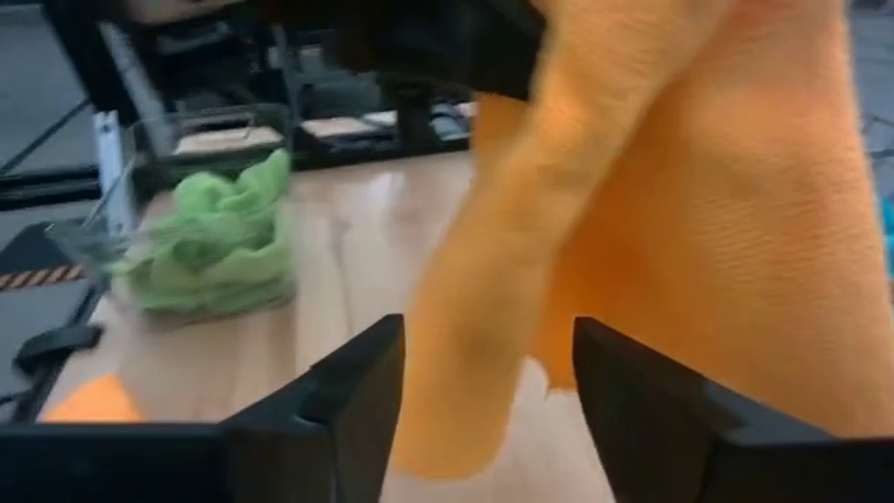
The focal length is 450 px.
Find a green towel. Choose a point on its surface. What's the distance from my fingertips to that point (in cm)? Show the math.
Where the fingertips would meet: pixel (492, 331), depth ≈ 10.9 cm
Green towel: pixel (213, 270), depth ≈ 37.3 cm
Ahead = object depth - fingertip depth = 37.3 - 10.9 = 26.4 cm
Right of the fingertips ≈ -20.6 cm
Down from the fingertips ≈ -0.5 cm
Straight-line distance = √(ahead² + right² + down²) = √(26.4² + (-20.6)² + (-0.5)²) = 33.5 cm
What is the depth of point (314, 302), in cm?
41.6
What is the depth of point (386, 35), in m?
0.141
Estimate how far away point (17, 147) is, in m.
2.577
